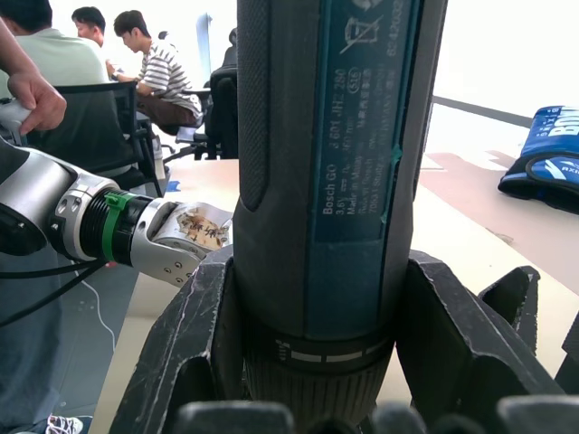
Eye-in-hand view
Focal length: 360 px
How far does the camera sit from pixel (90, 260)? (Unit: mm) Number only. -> 276
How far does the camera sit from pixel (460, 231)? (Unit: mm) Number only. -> 414
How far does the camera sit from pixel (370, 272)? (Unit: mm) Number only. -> 66
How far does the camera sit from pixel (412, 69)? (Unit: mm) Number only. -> 57
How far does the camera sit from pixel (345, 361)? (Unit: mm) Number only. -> 72
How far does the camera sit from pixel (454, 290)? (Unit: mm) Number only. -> 66
